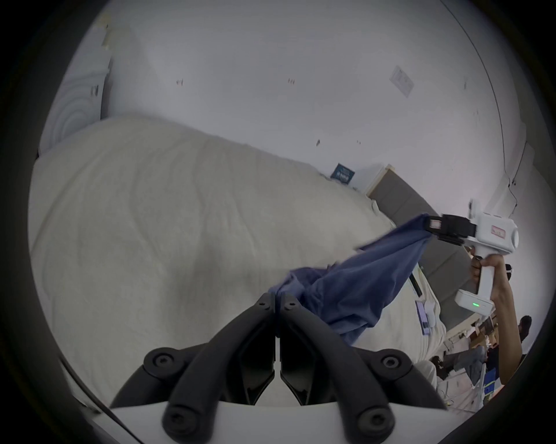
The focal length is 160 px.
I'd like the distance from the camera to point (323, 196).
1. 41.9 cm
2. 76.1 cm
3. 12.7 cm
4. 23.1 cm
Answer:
2
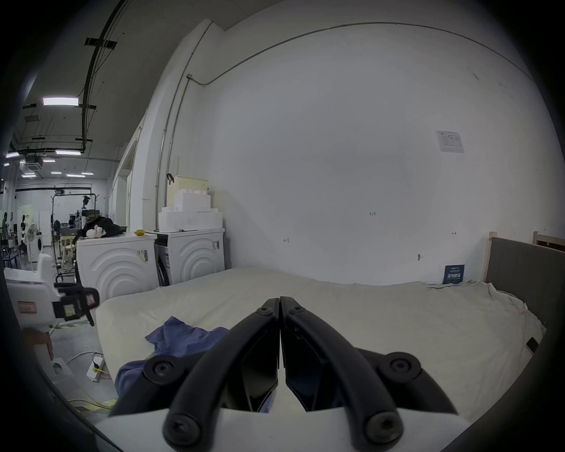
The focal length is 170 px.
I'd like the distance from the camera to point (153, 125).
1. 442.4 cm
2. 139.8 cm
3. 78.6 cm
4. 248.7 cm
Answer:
2
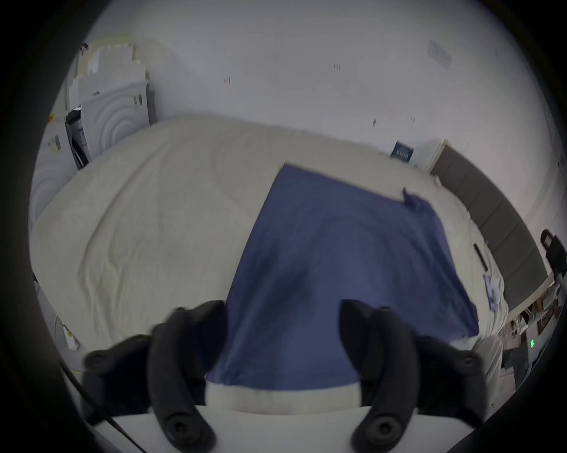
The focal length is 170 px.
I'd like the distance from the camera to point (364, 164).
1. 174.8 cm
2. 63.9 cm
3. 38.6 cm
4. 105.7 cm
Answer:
2
